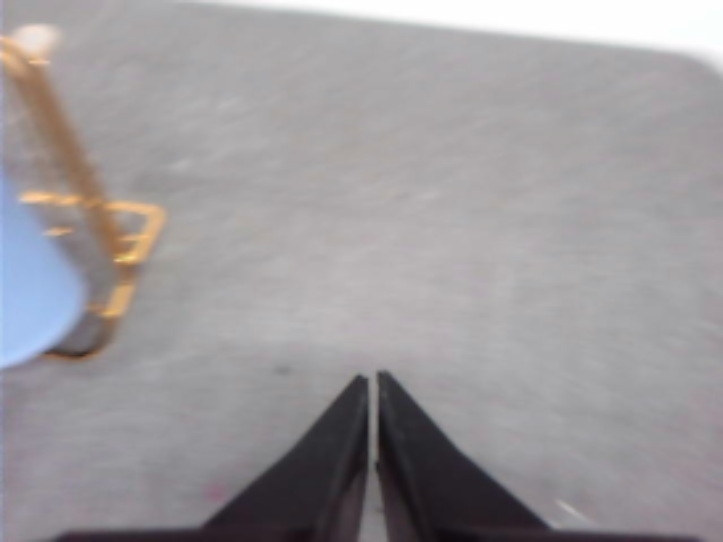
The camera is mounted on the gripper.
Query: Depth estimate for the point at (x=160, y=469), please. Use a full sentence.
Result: The point at (x=160, y=469) appears at a camera distance of 0.282 m.
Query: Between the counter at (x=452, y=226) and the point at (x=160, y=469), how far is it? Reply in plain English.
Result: Straight-line distance, the point at (x=160, y=469) to the counter at (x=452, y=226): 0.266 m.
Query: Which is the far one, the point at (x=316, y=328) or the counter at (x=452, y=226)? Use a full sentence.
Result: Seen from the camera, of the point at (x=316, y=328) and the counter at (x=452, y=226) the further one is the counter at (x=452, y=226).
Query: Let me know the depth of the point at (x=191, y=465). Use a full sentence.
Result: The photo places the point at (x=191, y=465) at a depth of 0.284 m.
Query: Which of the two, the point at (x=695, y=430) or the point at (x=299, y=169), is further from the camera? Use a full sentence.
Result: In this photo, of the point at (x=695, y=430) and the point at (x=299, y=169), the more distant one is the point at (x=299, y=169).
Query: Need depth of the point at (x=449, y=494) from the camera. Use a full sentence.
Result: Along the camera's viewing axis, the point at (x=449, y=494) is 0.073 m out.
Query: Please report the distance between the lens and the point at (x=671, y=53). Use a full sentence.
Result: The depth of the point at (x=671, y=53) is 0.611 m.
